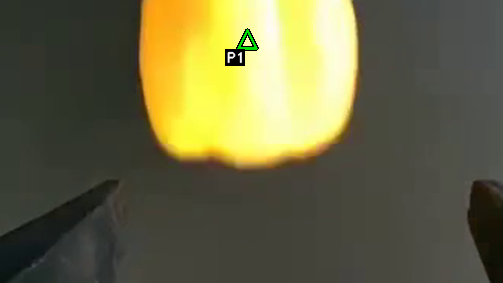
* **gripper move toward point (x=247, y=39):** left 1.5 cm; up 3.0 cm; forward 4.0 cm
